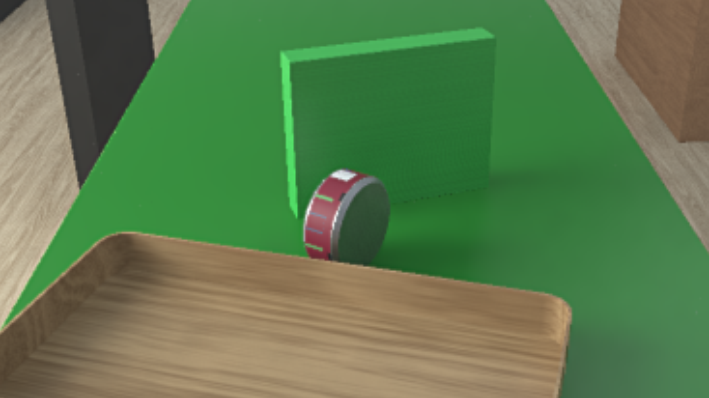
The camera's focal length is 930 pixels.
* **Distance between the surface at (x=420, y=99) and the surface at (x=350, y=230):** 0.168m
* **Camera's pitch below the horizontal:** 28 degrees
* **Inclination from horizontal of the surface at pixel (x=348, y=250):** 90 degrees
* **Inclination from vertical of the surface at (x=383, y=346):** 90 degrees
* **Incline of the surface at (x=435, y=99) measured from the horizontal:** 90 degrees
